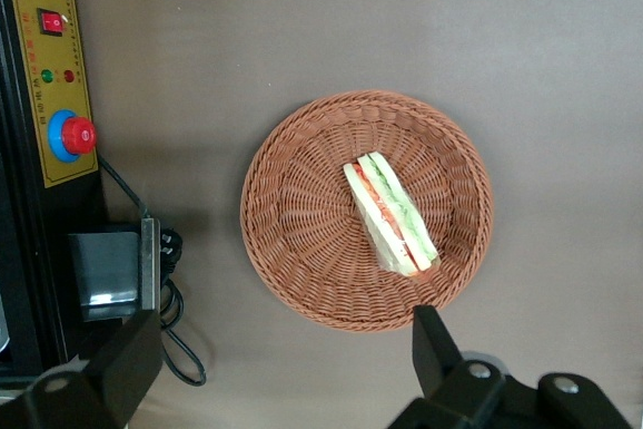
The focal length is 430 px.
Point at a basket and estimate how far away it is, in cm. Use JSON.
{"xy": [299, 230], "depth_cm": 54.9}
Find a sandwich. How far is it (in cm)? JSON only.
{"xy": [389, 213], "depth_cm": 46.2}
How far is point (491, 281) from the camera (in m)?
0.57
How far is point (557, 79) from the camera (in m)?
0.52
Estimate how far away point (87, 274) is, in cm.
50.3
